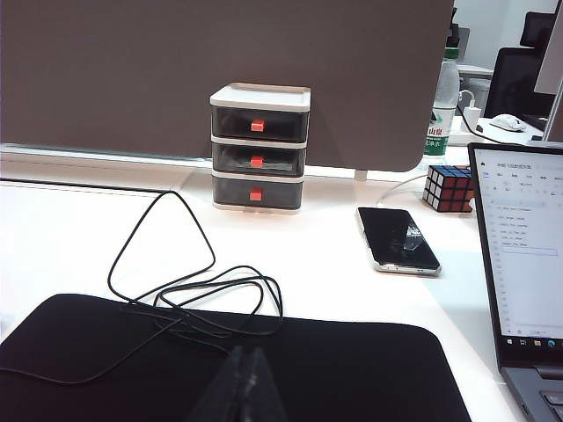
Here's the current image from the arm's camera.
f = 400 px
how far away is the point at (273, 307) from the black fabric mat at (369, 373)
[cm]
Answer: 11.1
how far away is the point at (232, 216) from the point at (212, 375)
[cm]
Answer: 28.4
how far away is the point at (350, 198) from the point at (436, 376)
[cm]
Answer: 36.5
